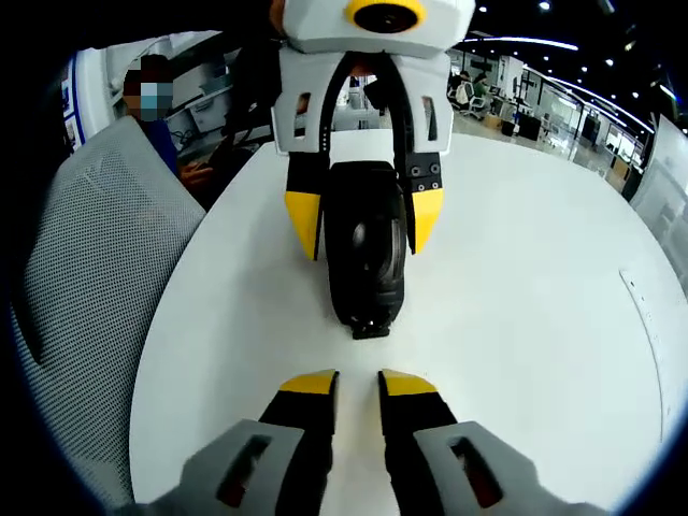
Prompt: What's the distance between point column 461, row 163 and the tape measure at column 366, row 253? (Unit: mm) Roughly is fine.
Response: They're about 305 millimetres apart.

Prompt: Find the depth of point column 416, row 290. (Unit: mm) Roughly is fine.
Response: The depth is 165 millimetres.

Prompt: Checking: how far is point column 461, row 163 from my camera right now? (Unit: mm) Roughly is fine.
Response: Close to 313 millimetres.

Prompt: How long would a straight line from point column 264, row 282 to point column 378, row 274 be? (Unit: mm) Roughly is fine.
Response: That's roughly 108 millimetres.

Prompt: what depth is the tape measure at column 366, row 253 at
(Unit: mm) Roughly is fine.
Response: The camera is 115 millimetres from the tape measure at column 366, row 253.

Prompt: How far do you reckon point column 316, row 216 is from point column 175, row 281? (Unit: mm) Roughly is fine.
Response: Just about 183 millimetres.

